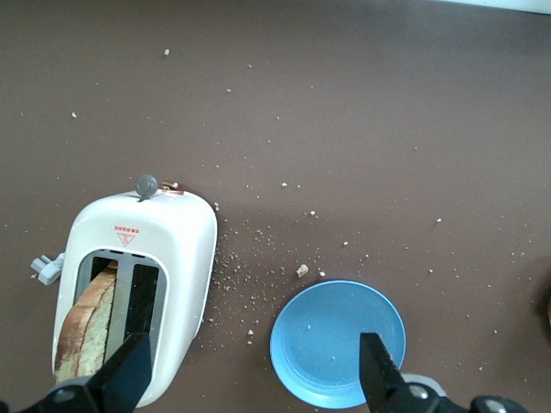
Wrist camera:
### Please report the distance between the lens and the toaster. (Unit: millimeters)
350 millimeters

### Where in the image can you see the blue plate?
(335, 340)

